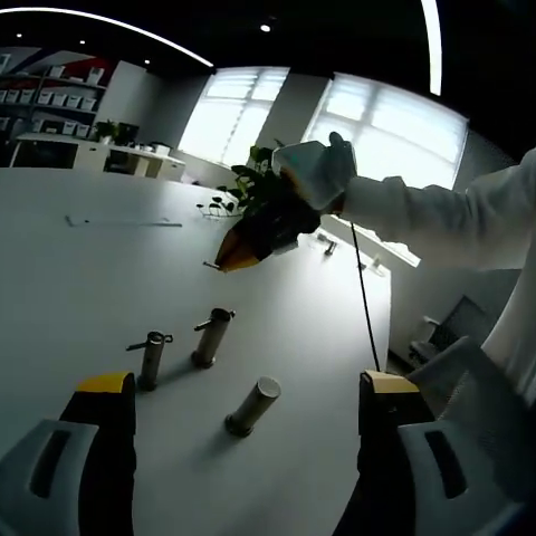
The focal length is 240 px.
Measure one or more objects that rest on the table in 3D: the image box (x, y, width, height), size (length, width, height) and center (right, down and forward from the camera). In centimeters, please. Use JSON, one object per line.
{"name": "metal cylinder", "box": [126, 332, 47, 59], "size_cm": [3.3, 1.4, 6.3], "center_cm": [-9.3, 7.8, 15.7]}
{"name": "metal cylinder", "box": [224, 376, 57, 62], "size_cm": [2.2, 1.7, 6.4], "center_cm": [-1.0, 11.5, 16.4]}
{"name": "metal cylinder", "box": [191, 308, 43, 60], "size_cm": [2.7, 1.6, 6.4], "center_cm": [-5.7, 7.1, 21.7]}

